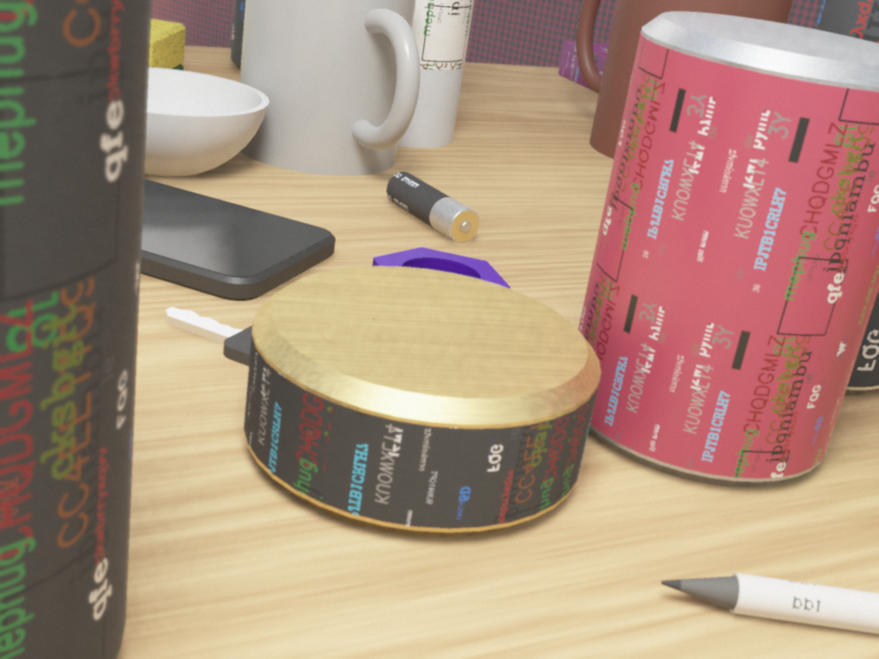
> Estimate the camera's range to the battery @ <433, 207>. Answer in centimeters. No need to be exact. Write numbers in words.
forty-four centimetres
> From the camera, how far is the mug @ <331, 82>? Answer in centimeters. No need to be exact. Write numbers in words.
forty-eight centimetres
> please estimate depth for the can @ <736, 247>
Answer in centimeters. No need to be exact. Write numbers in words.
twenty-six centimetres
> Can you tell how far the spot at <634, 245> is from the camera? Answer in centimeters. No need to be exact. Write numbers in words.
twenty-eight centimetres
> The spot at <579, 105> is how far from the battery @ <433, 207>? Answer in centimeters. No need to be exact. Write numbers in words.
thirty-three centimetres
